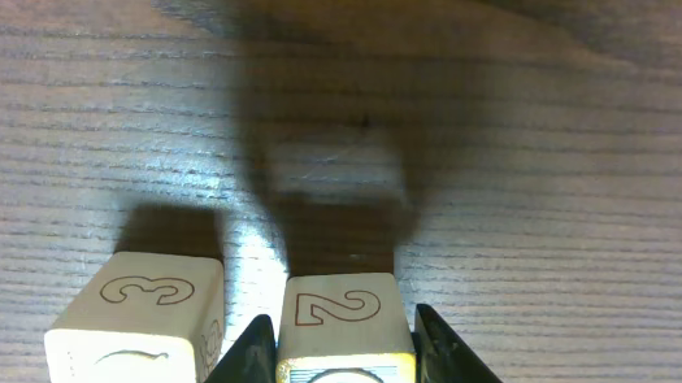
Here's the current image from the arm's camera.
can u tell if the block near (x=134, y=338) is left or right of gripper Left.
how much up/down does the arm need to go, in the gripper's frame, to face the block near (x=134, y=338) straight on Up: 1.0 cm.
